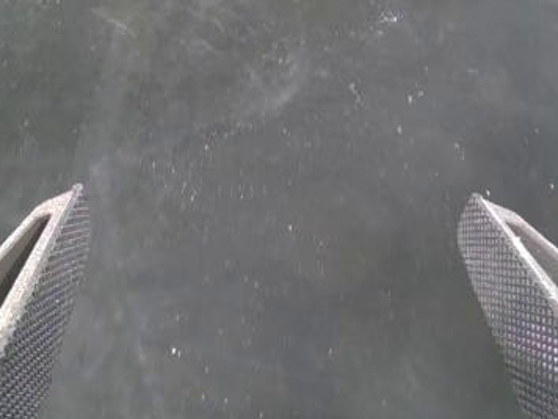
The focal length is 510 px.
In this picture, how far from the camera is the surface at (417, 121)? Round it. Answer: The camera is 32 cm from the surface at (417, 121).
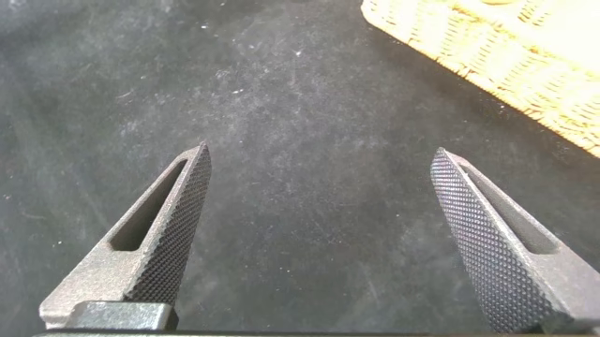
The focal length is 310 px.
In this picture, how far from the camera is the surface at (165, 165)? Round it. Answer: The camera is 28 cm from the surface at (165, 165).
